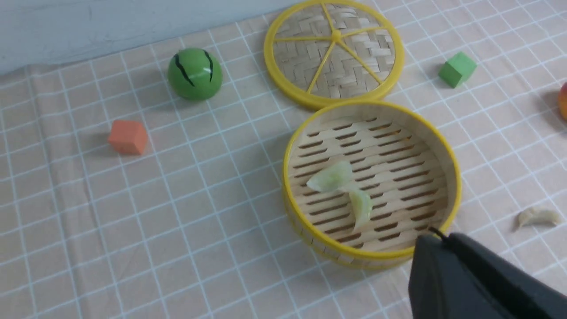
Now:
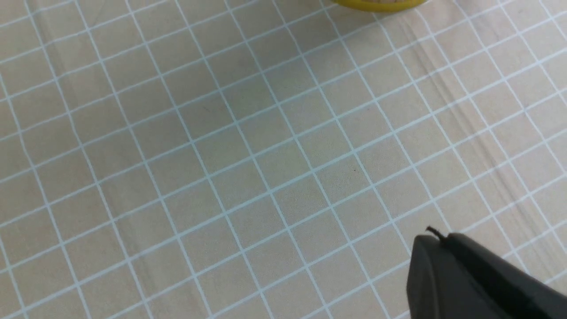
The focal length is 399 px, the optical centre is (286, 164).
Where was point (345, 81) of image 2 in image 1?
out of view
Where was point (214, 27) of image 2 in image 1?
[222, 282]
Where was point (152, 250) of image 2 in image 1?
out of view
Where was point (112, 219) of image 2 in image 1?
out of view
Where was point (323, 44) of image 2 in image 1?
[316, 301]
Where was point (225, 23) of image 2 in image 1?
[232, 278]
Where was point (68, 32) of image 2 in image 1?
[99, 286]
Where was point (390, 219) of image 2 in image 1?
out of view
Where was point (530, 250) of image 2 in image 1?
out of view
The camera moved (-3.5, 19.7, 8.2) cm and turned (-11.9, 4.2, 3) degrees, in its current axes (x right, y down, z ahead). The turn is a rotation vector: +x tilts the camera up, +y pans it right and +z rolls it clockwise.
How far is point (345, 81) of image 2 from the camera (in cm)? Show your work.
In image 1: out of view, so can't triangulate
Depth by eye ≈ 43.5 cm
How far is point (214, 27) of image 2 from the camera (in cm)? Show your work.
In image 1: (222, 282)
Lens distortion: small
With the camera's turn undone = (222, 282) rotated by (11.9, -4.2, -3) degrees = (199, 201)
Parallax in y = 201 − 27 = 174 px
Pixels from centre = 201 − 164 = 37 px
Depth = (focal length × move down − pixels from centre × move ahead) ÷ parallax = (399 × 19.7 − 37 × 8.2) ÷ 174 = (7860.3 − 303.4) ÷ 174 = 7556.9 ÷ 174 = 43.4 cm
